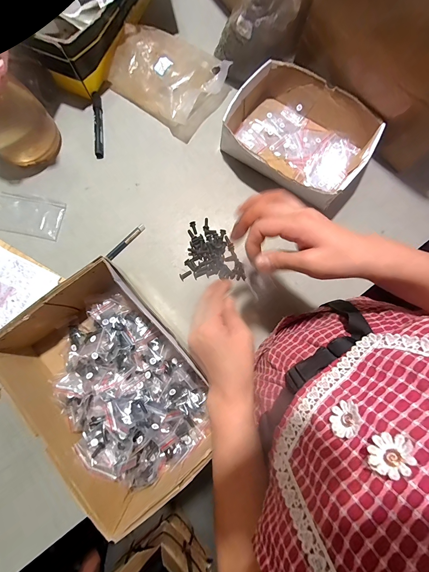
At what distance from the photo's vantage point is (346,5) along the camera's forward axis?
0.40 meters

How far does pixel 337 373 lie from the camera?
234mm

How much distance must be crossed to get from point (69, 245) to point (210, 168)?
0.975ft

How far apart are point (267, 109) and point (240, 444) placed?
1.892ft

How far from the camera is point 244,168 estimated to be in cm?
50.0

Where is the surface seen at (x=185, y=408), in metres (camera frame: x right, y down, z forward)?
(-0.044, 0.190, 0.410)

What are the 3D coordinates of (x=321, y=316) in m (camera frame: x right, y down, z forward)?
(0.145, 0.041, 0.361)

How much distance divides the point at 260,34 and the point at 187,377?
586 millimetres

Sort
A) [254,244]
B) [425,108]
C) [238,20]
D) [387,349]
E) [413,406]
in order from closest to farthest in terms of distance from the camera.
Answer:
1. [413,406]
2. [387,349]
3. [254,244]
4. [425,108]
5. [238,20]

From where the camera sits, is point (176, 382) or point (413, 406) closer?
point (413, 406)

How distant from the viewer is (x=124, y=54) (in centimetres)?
50.8

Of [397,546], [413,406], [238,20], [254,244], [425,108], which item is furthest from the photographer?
[238,20]

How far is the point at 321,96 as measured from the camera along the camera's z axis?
49.2 cm

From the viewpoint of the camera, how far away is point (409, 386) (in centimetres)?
19.1

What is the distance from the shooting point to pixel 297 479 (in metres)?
0.20

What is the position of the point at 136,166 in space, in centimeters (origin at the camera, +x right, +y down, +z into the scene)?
(-14.9, -22.9, 50.6)

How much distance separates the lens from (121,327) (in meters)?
0.42

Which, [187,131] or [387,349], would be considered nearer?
[387,349]

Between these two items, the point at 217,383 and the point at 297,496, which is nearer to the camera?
the point at 297,496

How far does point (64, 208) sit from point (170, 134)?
0.814ft

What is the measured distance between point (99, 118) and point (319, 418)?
24.04 inches

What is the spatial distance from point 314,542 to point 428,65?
1.784 feet

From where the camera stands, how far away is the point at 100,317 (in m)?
0.43
